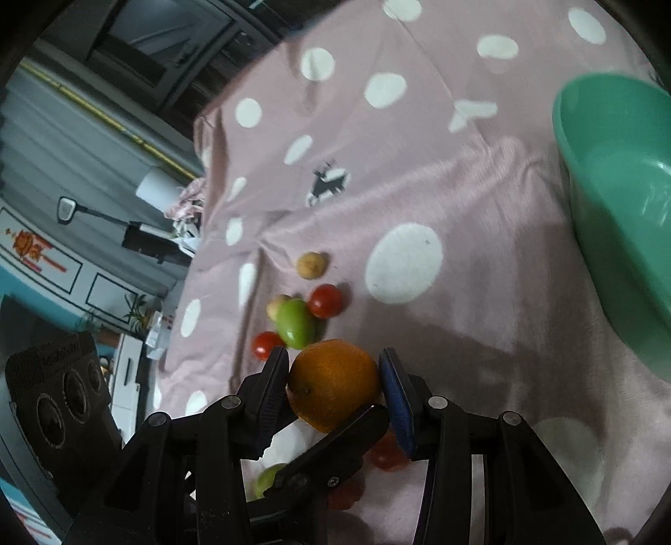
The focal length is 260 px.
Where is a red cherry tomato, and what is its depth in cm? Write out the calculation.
Location: (325, 303)
Endpoints: (308, 301), (342, 301)
Span in the image = 342 - 308 = 34 px
Real span ≈ 2.8 cm
Depth = focal length · real span / span in the image = 260 · 2.8 / 34 = 21.4 cm
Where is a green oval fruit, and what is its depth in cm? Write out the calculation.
Location: (297, 326)
Endpoints: (278, 334), (311, 315)
Span in the image = √((311 - 278)² + (334 - 315)²) = 38 px
Real span ≈ 3.2 cm
Depth = focal length · real span / span in the image = 260 · 3.2 / 38 = 21.9 cm
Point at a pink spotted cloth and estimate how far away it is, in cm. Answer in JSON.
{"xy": [390, 141], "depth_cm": 27.0}
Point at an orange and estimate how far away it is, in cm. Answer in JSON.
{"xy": [334, 377], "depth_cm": 10.0}
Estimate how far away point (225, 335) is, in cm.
30.9
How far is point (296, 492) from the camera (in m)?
0.062
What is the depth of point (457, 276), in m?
0.161
